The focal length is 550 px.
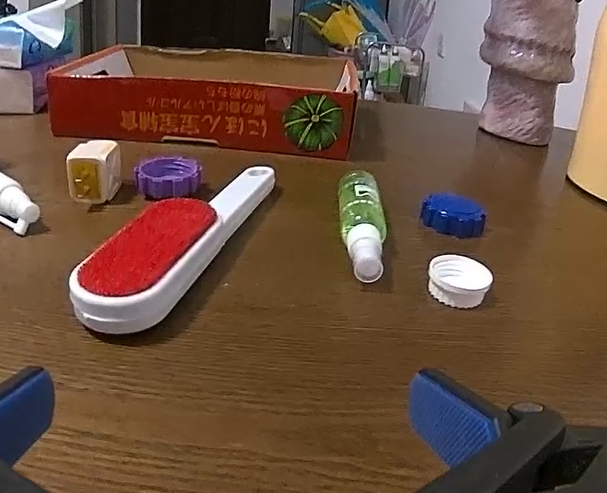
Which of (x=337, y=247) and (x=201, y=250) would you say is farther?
(x=337, y=247)

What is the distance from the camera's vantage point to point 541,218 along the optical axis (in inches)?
18.55

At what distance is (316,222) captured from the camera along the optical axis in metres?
0.413

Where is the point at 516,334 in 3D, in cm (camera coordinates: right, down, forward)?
(12.9, 5.2, 31.0)

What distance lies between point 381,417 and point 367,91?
6.825ft

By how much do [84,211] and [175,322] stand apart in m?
0.158

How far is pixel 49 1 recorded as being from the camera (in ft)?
8.903

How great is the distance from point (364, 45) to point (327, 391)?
90.98 inches

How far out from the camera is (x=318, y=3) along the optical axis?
9.069 ft

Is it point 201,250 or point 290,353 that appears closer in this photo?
point 290,353

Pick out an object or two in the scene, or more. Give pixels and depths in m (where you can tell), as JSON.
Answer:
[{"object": "purple ring", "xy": [164, 176]}, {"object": "red cardboard box", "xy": [203, 114], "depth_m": 0.527}, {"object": "green spray bottle", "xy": [359, 213], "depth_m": 0.370}, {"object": "white ribbed cap", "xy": [458, 281], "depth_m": 0.327}, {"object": "blue cap", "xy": [453, 214], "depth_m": 0.413}, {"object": "white spray bottle", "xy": [1, 195], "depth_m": 0.359}]

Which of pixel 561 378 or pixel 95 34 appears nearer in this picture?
pixel 561 378

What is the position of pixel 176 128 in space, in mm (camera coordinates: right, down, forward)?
(-128, -120, 535)

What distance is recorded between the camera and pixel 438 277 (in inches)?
12.98

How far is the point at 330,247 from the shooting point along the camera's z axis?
0.380 meters

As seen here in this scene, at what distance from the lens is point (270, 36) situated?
15.025ft

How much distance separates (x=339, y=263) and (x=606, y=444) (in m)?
0.290

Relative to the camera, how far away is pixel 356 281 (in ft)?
1.137
